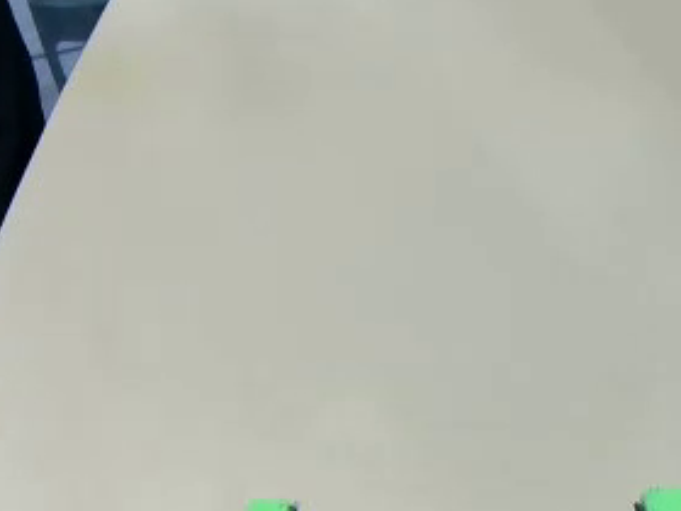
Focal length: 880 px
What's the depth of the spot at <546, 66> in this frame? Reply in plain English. It's 46.5 centimetres away.
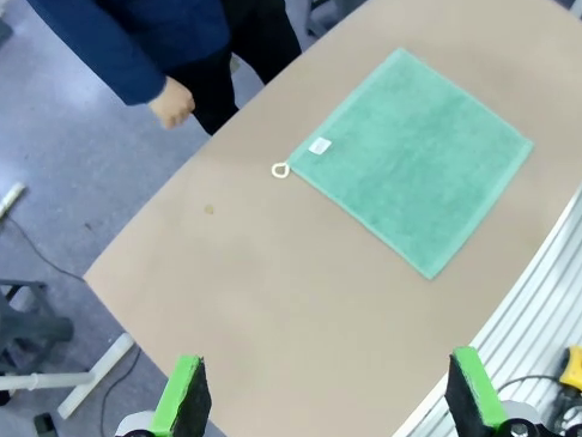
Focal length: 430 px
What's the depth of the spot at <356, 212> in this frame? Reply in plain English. It's 74.3 centimetres away.
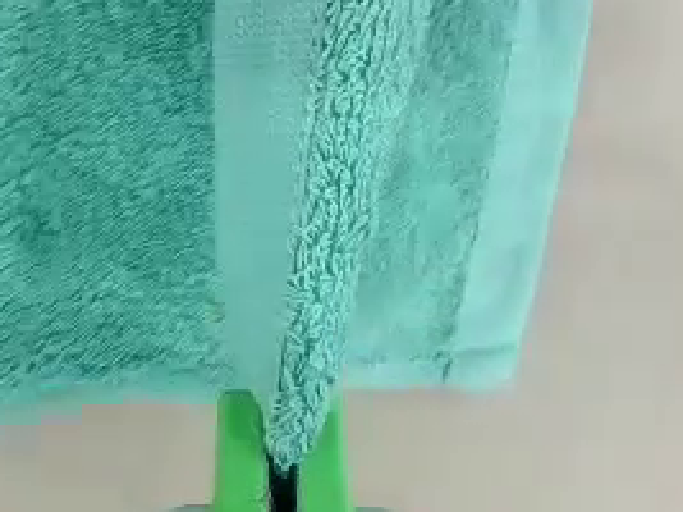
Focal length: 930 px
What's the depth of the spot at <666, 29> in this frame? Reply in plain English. It's 21.3 centimetres away.
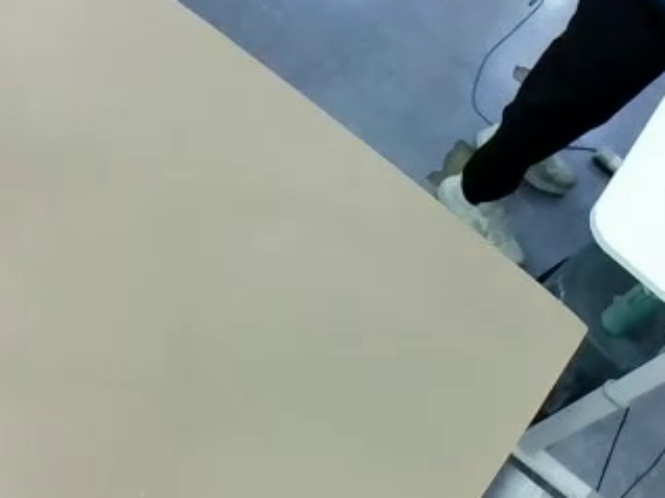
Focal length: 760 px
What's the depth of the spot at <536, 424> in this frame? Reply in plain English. It's 160.6 centimetres away.
